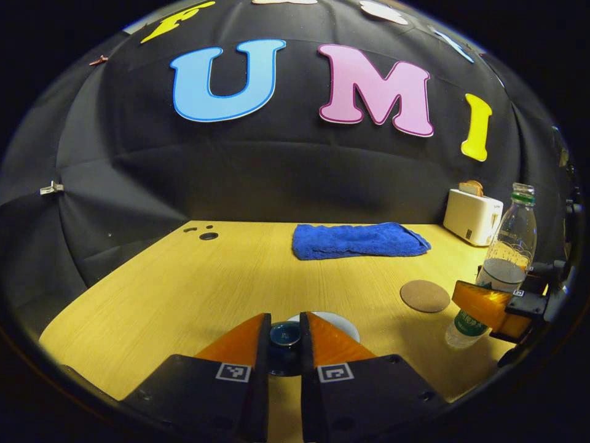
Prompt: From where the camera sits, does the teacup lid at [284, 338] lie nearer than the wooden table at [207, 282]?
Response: Yes

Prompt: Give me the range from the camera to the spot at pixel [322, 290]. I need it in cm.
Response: Its depth is about 29.3 cm.

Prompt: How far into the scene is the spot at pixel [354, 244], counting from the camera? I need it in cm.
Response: Around 41.4 cm.

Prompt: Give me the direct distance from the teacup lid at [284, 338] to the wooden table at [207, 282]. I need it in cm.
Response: 24.3 cm or so.

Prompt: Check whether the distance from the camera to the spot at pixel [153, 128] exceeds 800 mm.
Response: No

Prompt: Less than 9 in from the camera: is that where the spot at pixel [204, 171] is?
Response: No

